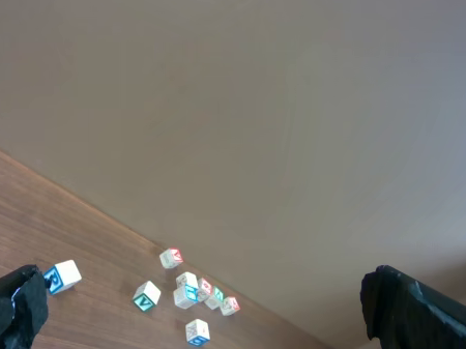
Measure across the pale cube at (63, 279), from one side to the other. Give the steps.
Physical size ≈ 3.2 cm
Edges: (56, 265), (67, 288)
Size in pixels = √((67 − 56)² + (288 − 265)²) = 25 px
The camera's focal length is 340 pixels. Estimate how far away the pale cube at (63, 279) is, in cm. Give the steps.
Distance from the camera = focal length × physical size ÷ size in pixels = 340 × 3.2 ÷ 25 = 43.5 cm
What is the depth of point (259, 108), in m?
0.528
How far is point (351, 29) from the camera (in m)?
0.472
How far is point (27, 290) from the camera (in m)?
0.087
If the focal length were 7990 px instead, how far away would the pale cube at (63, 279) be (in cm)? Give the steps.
Distance from the camera = focal length × physical size ÷ size in pixels = 7990 × 3.2 ÷ 25 = 1022.7 cm
